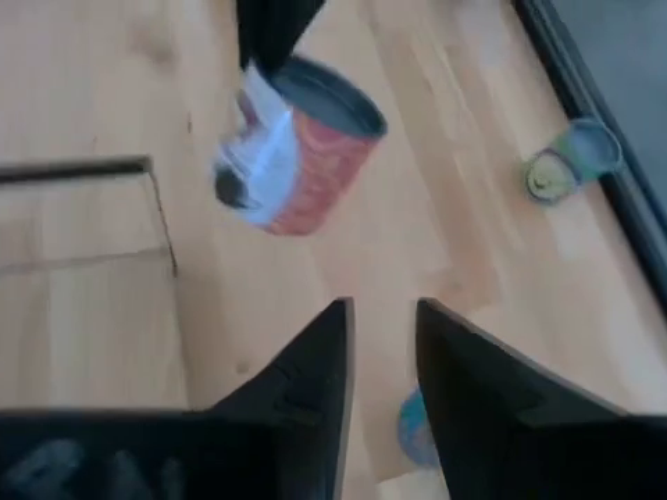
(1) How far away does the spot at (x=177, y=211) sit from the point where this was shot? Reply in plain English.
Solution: The camera is separated from the spot at (x=177, y=211) by 16.6 inches.
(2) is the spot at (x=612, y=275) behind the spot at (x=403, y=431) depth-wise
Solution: yep
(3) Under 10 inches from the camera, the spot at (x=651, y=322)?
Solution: nope
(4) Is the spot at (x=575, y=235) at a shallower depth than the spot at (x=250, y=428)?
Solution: nope
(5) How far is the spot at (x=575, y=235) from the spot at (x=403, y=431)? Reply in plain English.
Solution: The distance from the spot at (x=575, y=235) to the spot at (x=403, y=431) is 12.5 inches.
